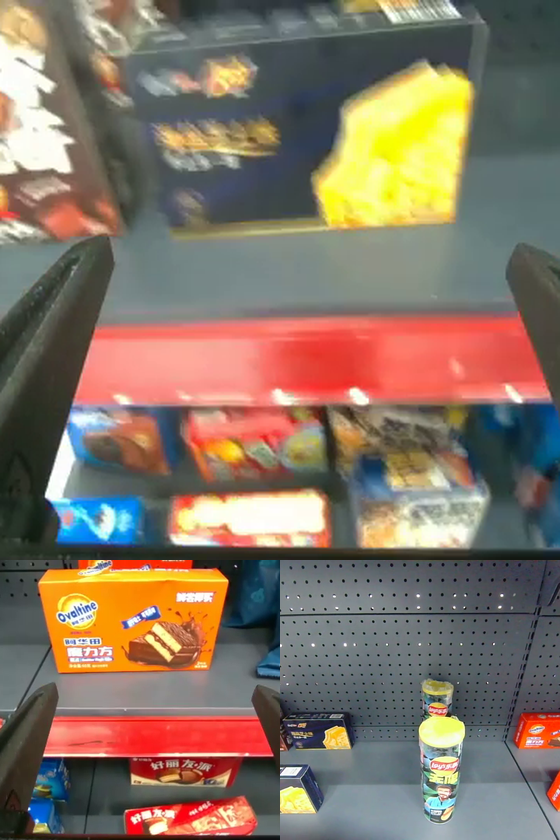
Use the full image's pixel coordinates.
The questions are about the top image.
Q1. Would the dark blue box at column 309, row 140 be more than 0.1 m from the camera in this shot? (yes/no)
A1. yes

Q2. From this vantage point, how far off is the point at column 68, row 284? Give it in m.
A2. Estimated at 0.103 m.

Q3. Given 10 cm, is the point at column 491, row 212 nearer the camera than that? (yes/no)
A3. no

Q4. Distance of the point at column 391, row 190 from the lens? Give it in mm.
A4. Roughly 260 mm from the viewpoint.

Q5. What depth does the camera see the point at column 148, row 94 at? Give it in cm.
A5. The depth is 22.9 cm.

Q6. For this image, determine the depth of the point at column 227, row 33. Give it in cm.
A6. The point at column 227, row 33 sits about 22.2 cm away.

